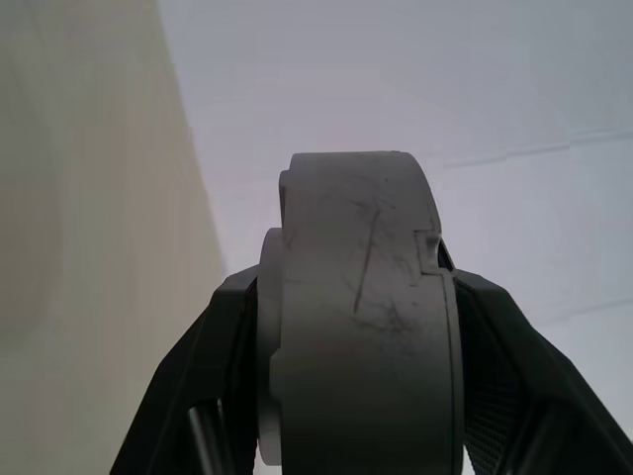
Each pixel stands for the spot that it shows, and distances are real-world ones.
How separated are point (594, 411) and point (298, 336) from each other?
1.88 inches

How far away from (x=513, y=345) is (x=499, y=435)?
0.016 meters

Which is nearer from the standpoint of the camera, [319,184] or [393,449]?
[393,449]

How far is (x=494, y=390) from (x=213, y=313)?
0.052 metres

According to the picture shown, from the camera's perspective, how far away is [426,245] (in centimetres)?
7.5

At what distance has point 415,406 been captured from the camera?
6.4 centimetres

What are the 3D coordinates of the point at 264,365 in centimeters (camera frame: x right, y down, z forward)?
(-0.9, 2.3, 7.3)

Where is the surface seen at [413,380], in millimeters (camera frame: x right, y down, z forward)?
(16, 23, 65)

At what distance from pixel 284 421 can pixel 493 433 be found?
0.123ft

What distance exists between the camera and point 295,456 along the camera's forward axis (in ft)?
0.209

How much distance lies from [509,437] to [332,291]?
0.125 ft

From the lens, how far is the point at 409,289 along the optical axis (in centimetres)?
7.0

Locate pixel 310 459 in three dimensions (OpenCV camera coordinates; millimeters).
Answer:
(-1, 36, 63)

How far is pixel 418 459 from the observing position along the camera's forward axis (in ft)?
0.208

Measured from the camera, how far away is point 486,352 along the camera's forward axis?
0.071 metres

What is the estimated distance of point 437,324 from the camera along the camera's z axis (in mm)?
69

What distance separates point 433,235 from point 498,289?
0.018 meters

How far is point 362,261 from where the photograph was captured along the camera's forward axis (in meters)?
0.072

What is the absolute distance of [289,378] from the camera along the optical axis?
65 mm
